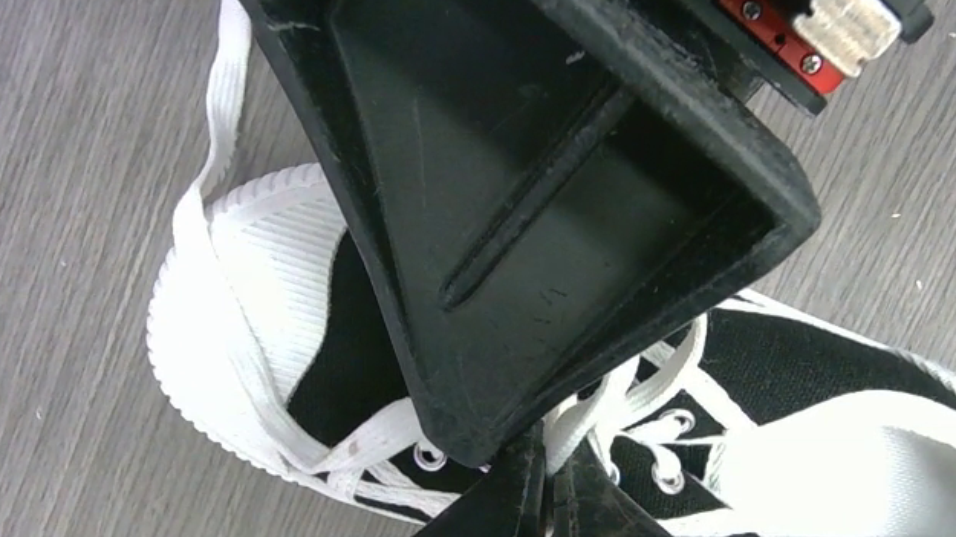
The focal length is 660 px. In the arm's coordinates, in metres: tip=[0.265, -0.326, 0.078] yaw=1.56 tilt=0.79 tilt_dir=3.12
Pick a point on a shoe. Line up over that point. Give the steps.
Shoe: at (780, 430)
Where the gripper would land: (543, 397)
Gap right in the picture ≈ 0.052 m
Gap up in the picture ≈ 0.003 m
Picture right, in the arm's axes = (cos(yaw), sin(yaw)) = (cos(1.56), sin(1.56)) = (0.011, 1.000)
Picture up, in the arm's axes = (-sin(yaw), cos(yaw)) = (-1.000, 0.011)
Move = gap right × picture right + gap up × picture up = 0.052 × (0.011, 1.000) + 0.003 × (-1.000, 0.011) = (-0.002, 0.052) m
New position = tip + move = (0.265, -0.326) + (-0.002, 0.052) = (0.263, -0.274) m
Length of the move = √((-0.002)² + 0.052²) = 0.052 m
Lined up to begin with (within 0.02 m)? 0.052 ≥ 0.02, so no
